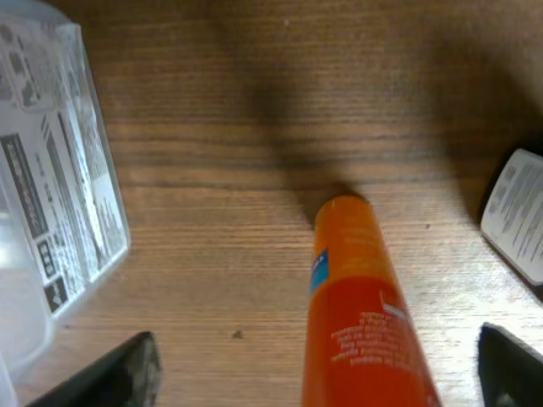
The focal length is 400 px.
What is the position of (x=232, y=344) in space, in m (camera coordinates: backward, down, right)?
(-0.206, 0.073, -0.020)

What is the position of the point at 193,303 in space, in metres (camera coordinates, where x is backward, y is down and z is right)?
(-0.201, 0.050, -0.038)

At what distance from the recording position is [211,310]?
20.1 centimetres

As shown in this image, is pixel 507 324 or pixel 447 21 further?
pixel 507 324

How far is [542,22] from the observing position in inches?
5.65

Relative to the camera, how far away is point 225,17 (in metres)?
0.16

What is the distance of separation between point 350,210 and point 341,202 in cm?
1.0

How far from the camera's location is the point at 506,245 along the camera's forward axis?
0.14 meters

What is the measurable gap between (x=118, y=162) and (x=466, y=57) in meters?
0.15

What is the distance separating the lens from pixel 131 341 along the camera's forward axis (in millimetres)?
87

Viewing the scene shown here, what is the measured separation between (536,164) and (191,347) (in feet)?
0.59

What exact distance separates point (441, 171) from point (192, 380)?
0.544 ft

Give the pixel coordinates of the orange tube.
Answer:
[361, 320]

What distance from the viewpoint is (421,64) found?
0.15 meters

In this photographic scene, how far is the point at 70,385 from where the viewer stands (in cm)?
7.0

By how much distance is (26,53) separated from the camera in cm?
12.1

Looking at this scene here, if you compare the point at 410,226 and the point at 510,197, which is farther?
the point at 410,226

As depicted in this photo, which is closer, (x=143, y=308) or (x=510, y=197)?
(x=510, y=197)
